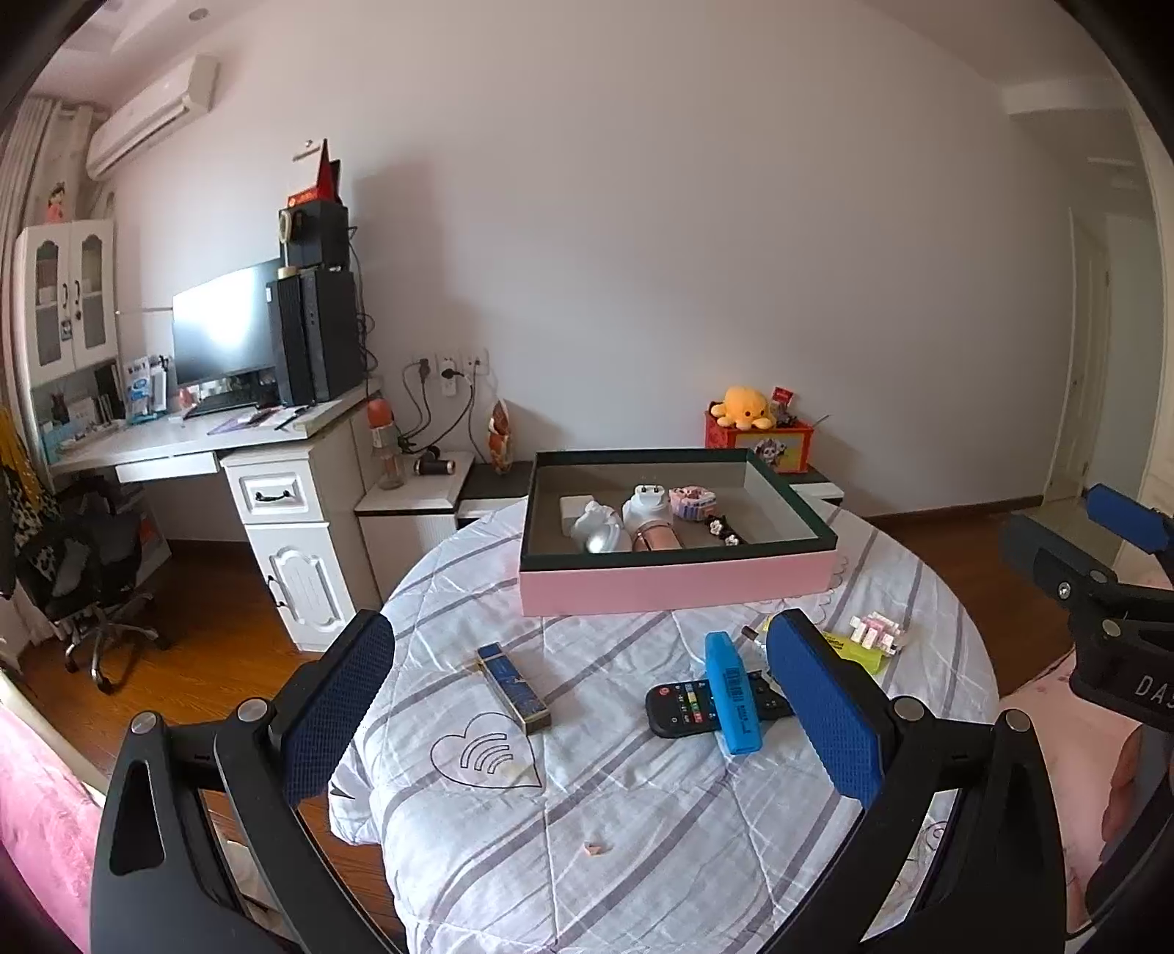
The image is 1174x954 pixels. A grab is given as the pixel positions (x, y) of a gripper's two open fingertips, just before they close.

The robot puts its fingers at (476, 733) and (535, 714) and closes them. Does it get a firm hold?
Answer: No

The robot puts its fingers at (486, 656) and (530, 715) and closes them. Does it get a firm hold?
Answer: No

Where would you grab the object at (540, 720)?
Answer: [[483, 699], [536, 677]]

